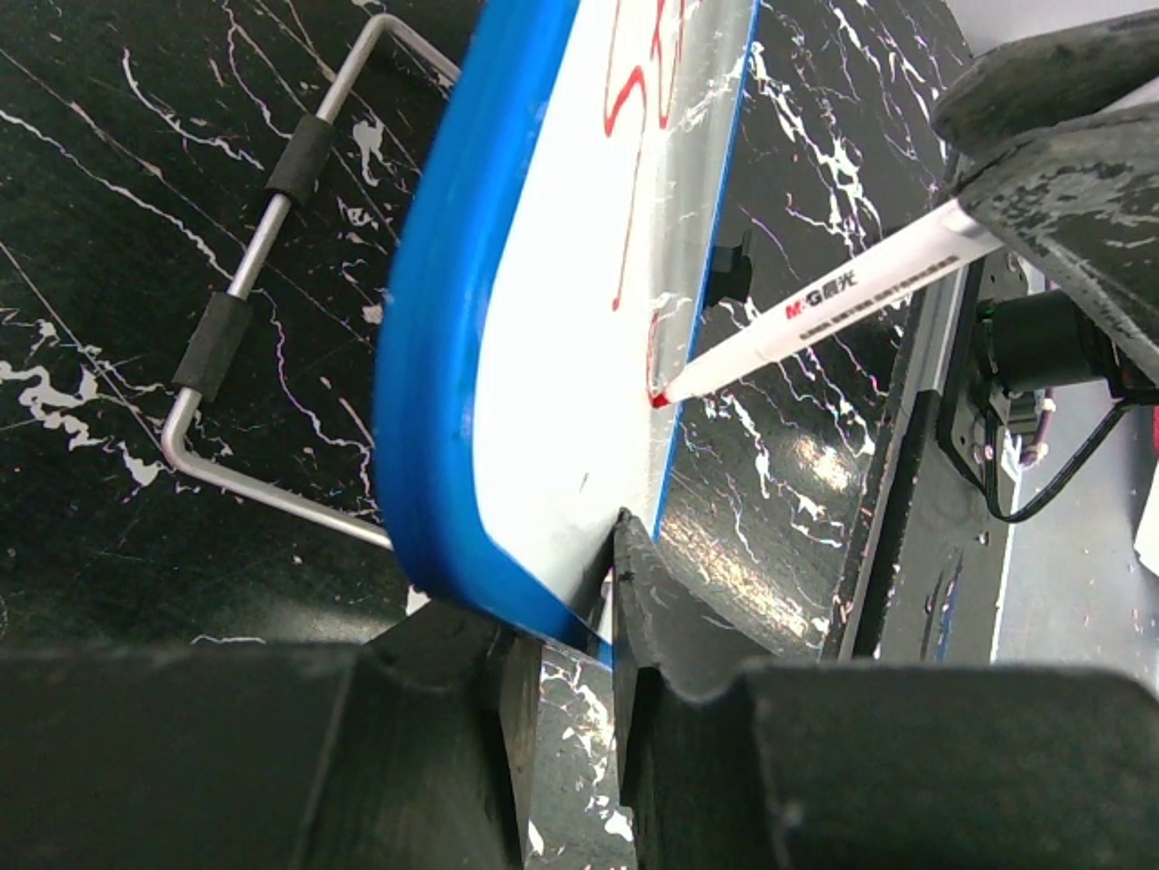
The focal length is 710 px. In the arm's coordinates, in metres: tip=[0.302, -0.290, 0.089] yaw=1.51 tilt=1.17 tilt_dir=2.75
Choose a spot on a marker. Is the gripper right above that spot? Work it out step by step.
Marker: at (944, 240)
Where the gripper would land: (410, 544)
Error right in the image ~ 0.021 m
Error up in the image ~ 0.045 m
Image right, in the arm's axes = (cos(yaw), sin(yaw)) = (cos(1.51), sin(1.51)) = (0.061, 0.998)
Image up, in the arm's axes = (-sin(yaw), cos(yaw)) = (-0.998, 0.061)
Move = error right * image right + error up * image up = 0.021 * (0.061, 0.998) + 0.045 * (-0.998, 0.061) = (-0.044, 0.024) m
New position = tip + move = (0.302, -0.290) + (-0.044, 0.024) = (0.258, -0.266) m
Distance to move = sqrt((-0.044)**2 + 0.024**2) = 0.050 m
Lined up (within 0.02 m)? 0.050 >= 0.02, so no
